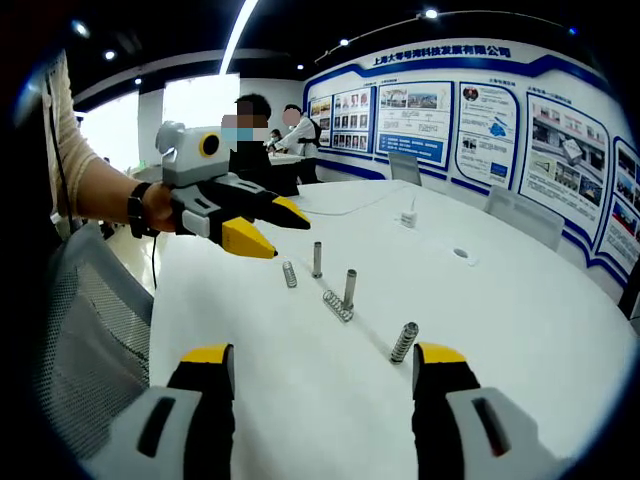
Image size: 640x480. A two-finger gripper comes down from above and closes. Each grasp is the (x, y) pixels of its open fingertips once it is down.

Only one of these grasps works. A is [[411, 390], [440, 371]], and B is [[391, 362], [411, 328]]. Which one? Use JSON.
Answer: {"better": "B", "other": "misses"}

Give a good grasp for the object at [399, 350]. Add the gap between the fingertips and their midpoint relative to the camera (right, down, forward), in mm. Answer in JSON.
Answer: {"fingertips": [[387, 338], [418, 352]], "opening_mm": 37, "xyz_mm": [80, 100, 188]}

